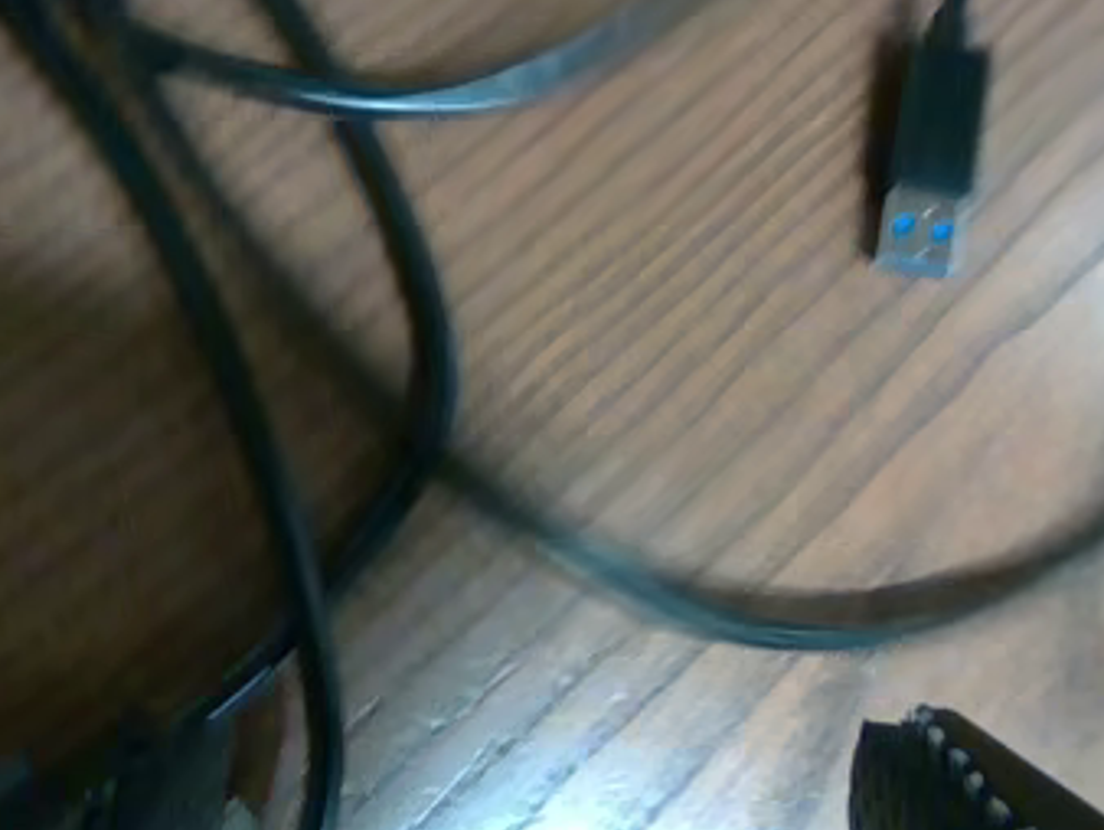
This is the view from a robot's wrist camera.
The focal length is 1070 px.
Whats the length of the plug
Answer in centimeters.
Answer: 4.0
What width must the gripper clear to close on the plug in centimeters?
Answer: 1.4
